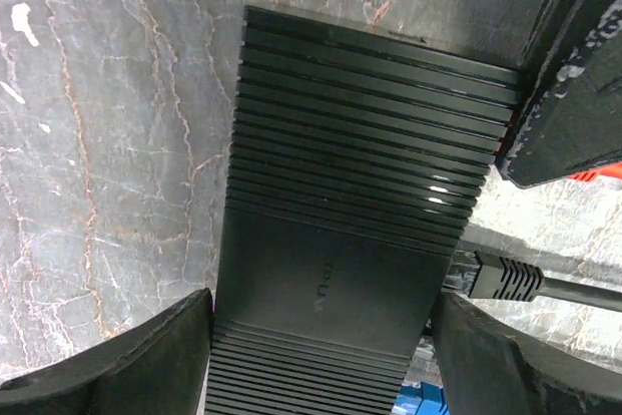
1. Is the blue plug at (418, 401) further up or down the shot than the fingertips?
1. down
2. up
1. down
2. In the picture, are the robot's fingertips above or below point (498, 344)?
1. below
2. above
2. above
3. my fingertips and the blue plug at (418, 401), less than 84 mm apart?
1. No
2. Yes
2. Yes
